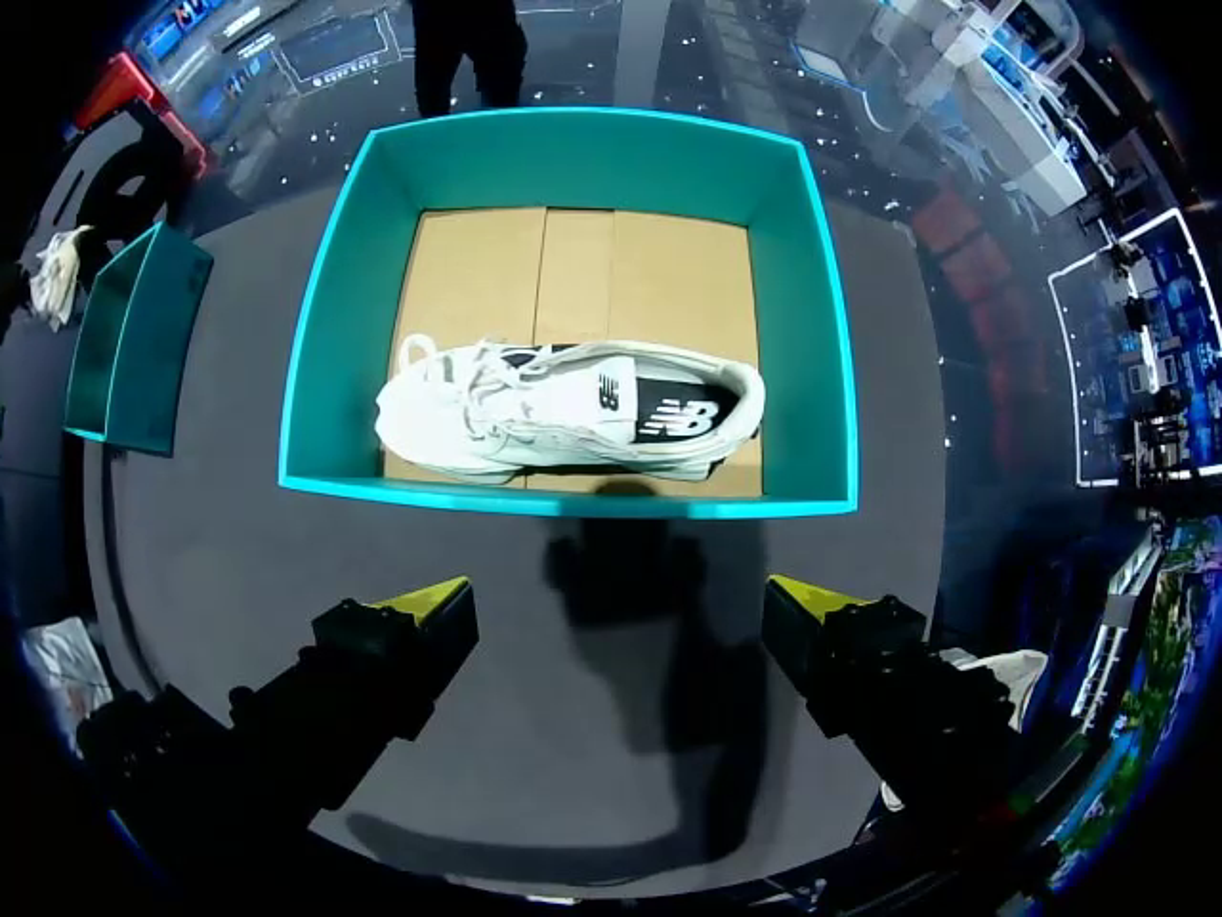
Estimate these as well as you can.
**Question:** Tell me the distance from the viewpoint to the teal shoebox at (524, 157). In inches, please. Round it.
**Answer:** 11 inches.

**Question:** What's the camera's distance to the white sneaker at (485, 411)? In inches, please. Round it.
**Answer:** 10 inches.

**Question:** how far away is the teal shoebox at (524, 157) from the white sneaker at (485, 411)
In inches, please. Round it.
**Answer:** 9 inches.

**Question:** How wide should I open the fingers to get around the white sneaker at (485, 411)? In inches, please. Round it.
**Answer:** 3 inches.

